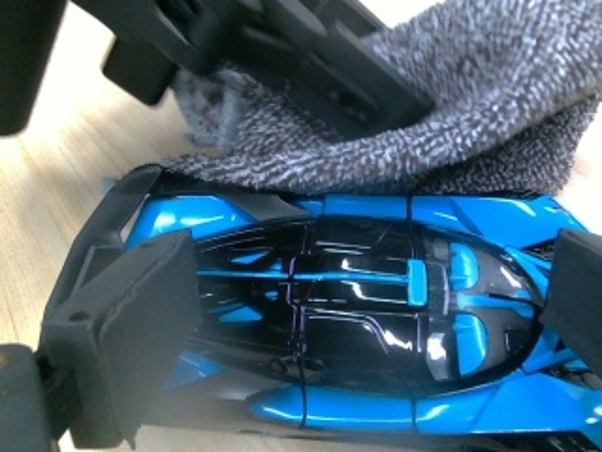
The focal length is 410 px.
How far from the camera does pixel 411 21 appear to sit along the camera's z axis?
11.6 centimetres

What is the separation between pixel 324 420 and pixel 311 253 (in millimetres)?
36

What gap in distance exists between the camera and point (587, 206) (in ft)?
0.42

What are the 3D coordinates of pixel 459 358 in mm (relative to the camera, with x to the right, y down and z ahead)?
(34, 28, 84)

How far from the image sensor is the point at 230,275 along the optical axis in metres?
0.10

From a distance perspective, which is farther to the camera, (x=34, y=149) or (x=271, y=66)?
(x=34, y=149)

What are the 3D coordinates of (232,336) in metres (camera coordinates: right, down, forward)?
(-0.015, 0.025, 0.093)

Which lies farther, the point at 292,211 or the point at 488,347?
the point at 292,211

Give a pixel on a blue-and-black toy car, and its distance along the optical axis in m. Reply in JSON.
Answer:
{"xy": [350, 311], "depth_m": 0.088}

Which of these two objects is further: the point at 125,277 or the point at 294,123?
the point at 294,123

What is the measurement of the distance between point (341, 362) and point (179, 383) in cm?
3.4

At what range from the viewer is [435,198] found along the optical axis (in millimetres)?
107

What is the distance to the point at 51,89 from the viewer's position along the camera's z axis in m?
0.20

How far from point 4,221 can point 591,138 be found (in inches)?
8.77

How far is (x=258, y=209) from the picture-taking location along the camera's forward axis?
0.11m

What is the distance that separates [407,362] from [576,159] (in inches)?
4.23

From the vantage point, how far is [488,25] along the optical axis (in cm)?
10.3

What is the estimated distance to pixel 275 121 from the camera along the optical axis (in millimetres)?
119
